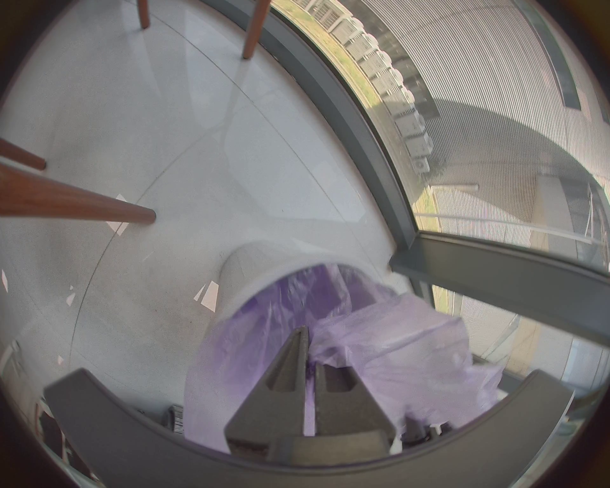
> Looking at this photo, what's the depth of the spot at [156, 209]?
Roughly 24.3 centimetres
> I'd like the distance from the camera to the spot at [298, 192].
Roughly 37.5 centimetres
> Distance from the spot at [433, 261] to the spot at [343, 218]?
Roughly 33.6 centimetres
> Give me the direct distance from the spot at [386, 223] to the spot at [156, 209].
Roughly 64.1 centimetres
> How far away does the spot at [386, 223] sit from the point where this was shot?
Roughly 54.3 centimetres
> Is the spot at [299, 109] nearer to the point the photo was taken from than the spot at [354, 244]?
Yes
